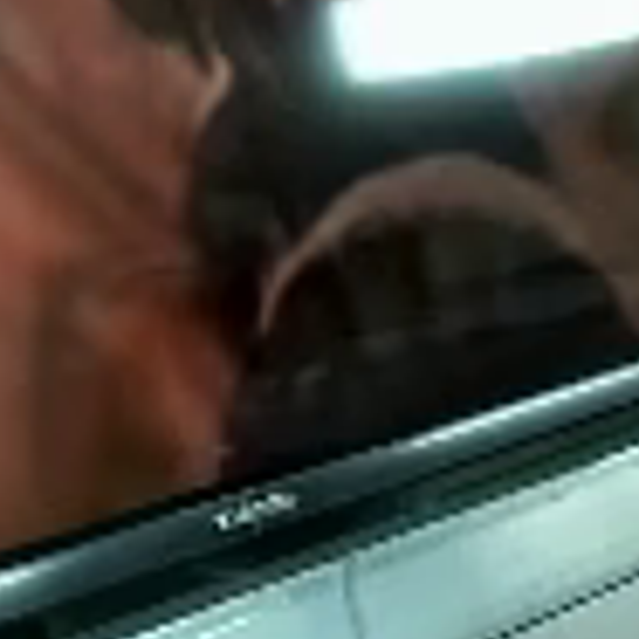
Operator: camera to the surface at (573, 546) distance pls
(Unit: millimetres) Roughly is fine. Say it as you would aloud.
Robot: Five hundred sixteen millimetres.
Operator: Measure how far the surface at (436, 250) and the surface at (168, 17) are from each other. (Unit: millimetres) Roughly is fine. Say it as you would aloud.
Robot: One hundred fifteen millimetres.
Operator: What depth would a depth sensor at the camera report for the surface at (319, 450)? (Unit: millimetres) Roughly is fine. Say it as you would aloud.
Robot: Four hundred seventy-four millimetres.
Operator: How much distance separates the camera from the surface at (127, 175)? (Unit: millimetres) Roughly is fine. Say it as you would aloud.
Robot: Four hundred forty-one millimetres.
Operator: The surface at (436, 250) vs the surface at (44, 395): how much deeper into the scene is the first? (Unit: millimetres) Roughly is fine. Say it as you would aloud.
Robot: One hundred eight millimetres.
